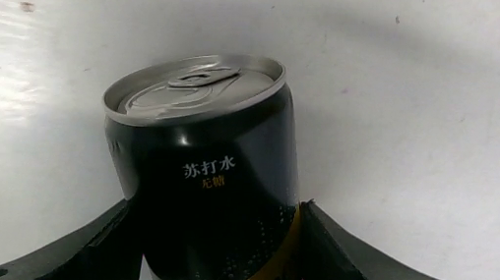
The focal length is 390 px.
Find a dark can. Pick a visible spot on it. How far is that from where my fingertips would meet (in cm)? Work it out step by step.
Where the fingertips would meet: at (225, 207), depth ≈ 14.9 cm
Dark can: at (201, 127), depth ≈ 10.2 cm
Forward = object depth - fingertip depth = 10.2 - 14.9 = -4.7 cm
Right of the fingertips ≈ -0.5 cm
Down from the fingertips ≈ -2.7 cm
Straight-line distance = sqrt(forward^2 + right^2 + down^2) = sqrt((-4.7)^2 + (-0.5)^2 + (-2.7)^2) = 5.4 cm
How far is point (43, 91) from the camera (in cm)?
13.3
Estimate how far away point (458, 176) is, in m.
0.21
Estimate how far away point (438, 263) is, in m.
0.24
